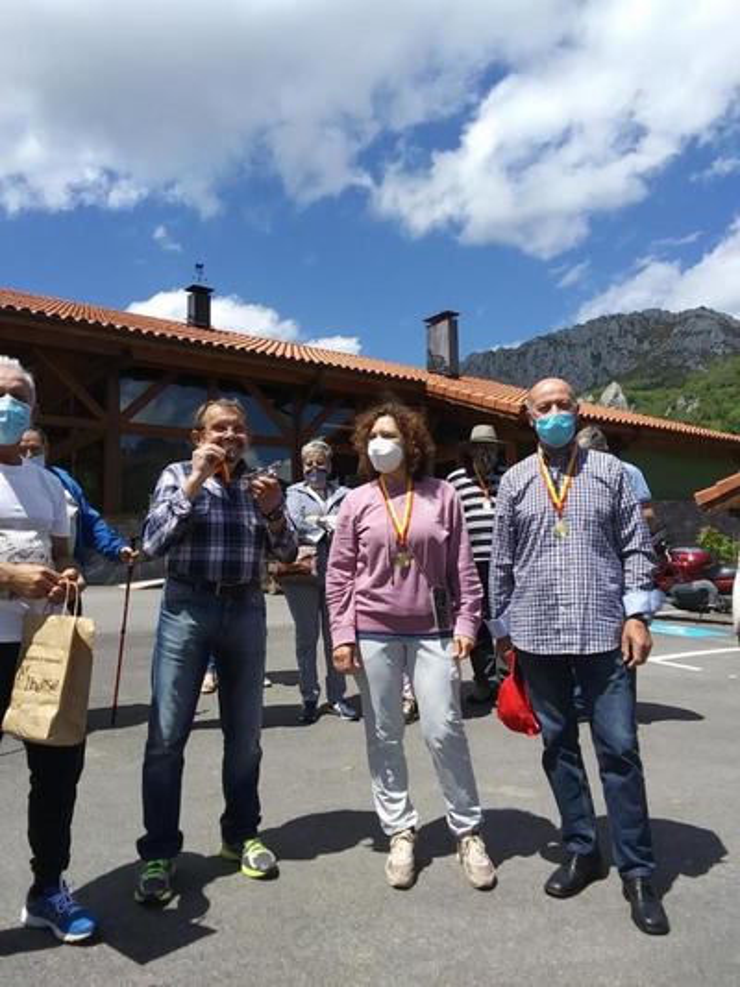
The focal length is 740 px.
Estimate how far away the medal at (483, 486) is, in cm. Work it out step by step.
Endpoints: (478, 464), (490, 508)
Physical size ≈ 28.6 cm
Size in the image = √((490 - 478)² + (508 - 464)²) = 46 px
Depth = focal length × physical size / size in the image = 740 × 28.6 / 46 = 460.1 cm
